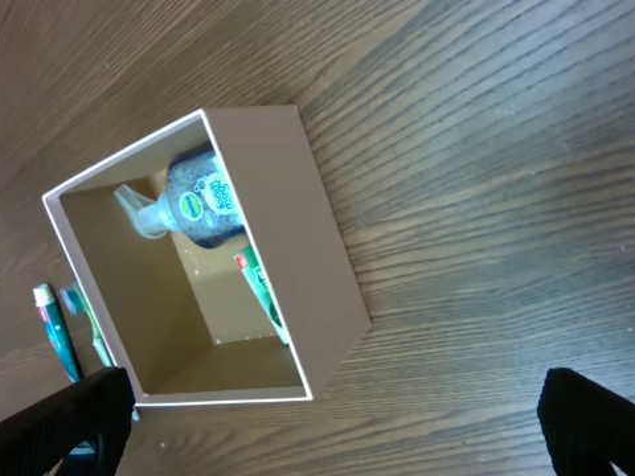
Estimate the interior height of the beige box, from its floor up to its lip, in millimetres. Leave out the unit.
101
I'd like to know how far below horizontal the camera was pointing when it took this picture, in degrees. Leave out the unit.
57
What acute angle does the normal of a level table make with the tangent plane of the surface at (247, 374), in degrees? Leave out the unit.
2
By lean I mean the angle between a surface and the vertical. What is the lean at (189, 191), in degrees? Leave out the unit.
85
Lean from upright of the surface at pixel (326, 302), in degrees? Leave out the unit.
1
